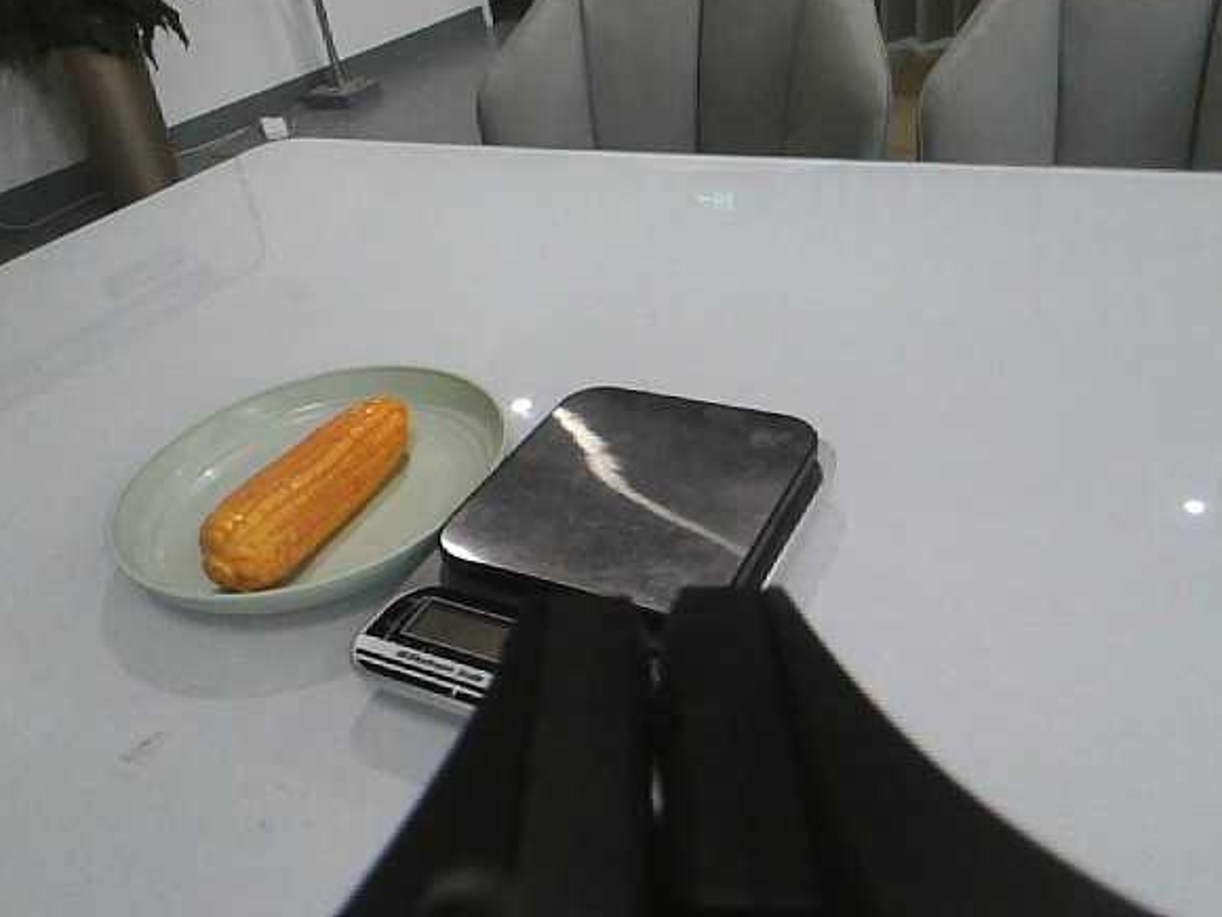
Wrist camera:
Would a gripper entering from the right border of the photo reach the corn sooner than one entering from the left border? No
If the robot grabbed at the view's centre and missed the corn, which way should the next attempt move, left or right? Left
